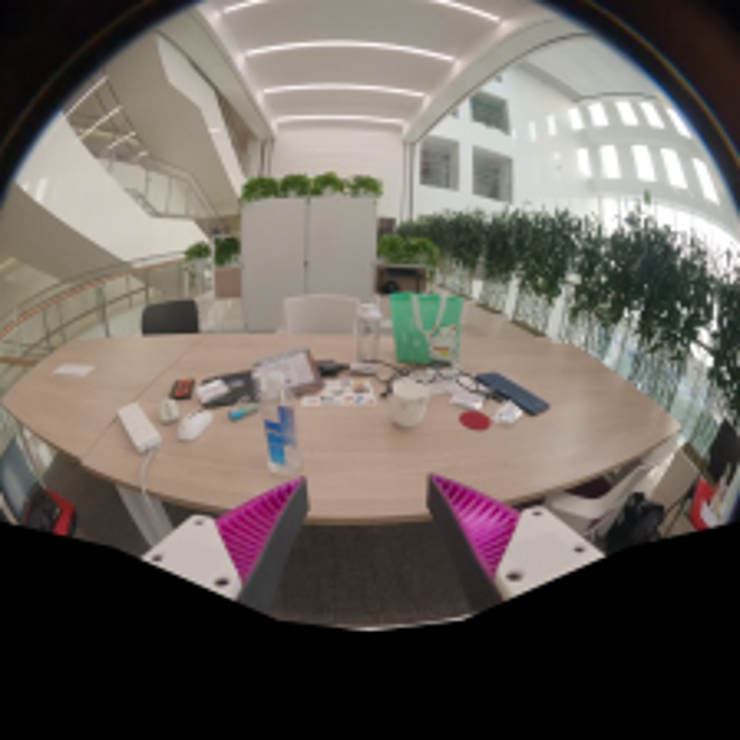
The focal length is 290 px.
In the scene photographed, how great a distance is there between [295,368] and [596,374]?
140.0 cm

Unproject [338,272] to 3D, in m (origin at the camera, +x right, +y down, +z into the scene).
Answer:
(-0.381, -1.098, 3.173)

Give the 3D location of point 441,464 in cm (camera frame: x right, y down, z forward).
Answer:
(15.0, 20.8, 59.1)

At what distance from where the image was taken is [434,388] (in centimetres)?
90.9

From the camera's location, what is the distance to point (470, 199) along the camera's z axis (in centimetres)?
604.6

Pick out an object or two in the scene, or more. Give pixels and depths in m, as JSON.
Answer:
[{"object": "long oval wooden table", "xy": [332, 457], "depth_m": 0.596}]

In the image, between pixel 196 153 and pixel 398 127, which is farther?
pixel 398 127

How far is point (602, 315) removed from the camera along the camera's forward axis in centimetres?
212.2

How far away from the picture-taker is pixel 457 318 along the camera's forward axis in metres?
1.017

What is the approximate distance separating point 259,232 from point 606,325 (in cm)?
382.8

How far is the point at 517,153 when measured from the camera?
4.454 meters

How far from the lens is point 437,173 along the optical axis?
20.364 ft

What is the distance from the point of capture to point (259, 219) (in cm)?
275.5

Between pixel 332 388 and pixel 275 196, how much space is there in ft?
9.612

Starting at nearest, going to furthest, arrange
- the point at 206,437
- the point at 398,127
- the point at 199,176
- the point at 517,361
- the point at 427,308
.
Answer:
the point at 206,437 < the point at 427,308 < the point at 517,361 < the point at 199,176 < the point at 398,127

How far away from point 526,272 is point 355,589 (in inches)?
141.47

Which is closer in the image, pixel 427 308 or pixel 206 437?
pixel 206 437

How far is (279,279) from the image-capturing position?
10.169 ft
